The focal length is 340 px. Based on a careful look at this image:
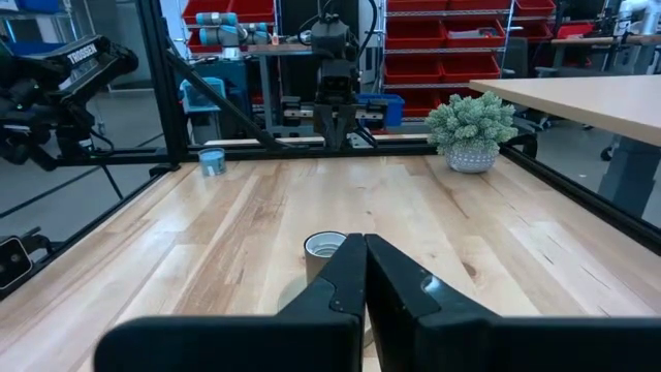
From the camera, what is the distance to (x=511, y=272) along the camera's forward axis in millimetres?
361

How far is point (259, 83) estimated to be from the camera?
8.051 feet

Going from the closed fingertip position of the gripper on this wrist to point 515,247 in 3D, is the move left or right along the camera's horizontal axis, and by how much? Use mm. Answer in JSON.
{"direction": "right", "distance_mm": 212}

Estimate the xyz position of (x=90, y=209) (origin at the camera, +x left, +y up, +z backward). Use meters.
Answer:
(1.496, -0.127, -2.066)

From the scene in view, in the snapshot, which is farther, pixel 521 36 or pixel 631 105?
pixel 521 36

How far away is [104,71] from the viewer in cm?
77.1

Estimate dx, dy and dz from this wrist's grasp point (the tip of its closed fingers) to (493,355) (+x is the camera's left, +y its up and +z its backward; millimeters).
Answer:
(-7, 0, 72)

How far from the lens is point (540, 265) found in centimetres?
37.1

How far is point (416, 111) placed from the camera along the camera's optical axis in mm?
2626

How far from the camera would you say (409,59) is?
262.2 centimetres

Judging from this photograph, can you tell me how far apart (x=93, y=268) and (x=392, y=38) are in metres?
2.607

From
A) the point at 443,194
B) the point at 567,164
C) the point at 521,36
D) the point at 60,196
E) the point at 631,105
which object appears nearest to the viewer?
the point at 443,194

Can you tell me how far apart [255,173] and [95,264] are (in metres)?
0.321

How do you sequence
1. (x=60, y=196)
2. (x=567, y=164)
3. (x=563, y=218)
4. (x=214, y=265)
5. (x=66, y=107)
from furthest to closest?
(x=567, y=164) → (x=60, y=196) → (x=66, y=107) → (x=563, y=218) → (x=214, y=265)

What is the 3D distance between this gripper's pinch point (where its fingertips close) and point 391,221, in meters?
0.369

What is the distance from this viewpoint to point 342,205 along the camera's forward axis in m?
0.522

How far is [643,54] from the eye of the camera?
2.870m

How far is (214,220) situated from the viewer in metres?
0.489

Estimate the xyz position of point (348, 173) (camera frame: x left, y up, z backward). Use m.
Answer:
(-0.032, 0.030, -0.639)

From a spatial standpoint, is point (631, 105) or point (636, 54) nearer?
point (631, 105)

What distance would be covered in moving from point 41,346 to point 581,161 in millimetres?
3154

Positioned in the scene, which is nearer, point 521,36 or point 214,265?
point 214,265

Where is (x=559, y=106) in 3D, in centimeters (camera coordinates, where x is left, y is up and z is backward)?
(-43.0, 15.4, -62.9)

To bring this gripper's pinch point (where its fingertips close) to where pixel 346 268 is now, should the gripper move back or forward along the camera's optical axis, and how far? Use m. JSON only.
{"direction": "back", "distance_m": 0.031}

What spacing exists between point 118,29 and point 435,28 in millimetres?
3493

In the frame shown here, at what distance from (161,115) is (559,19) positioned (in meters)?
3.622

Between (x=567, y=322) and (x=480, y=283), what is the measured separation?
13.70 inches
